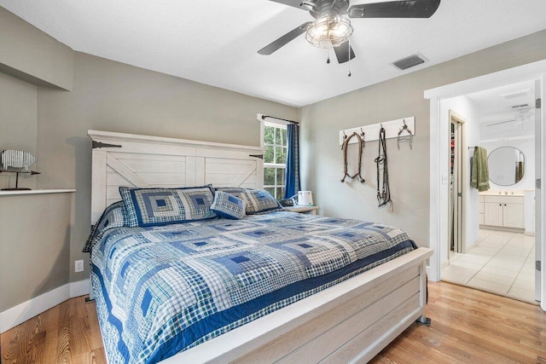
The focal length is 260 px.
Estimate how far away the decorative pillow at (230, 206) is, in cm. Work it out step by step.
Edge pixels: (212, 202), (246, 212)
True span ~ 34.8 cm
Apparent span = sqrt((246 - 212)**2 + (212 - 202)**2) = 35 px
Distance from the camera = focal length * true span / apparent span = 260 * 34.8 / 35 = 258.5 cm
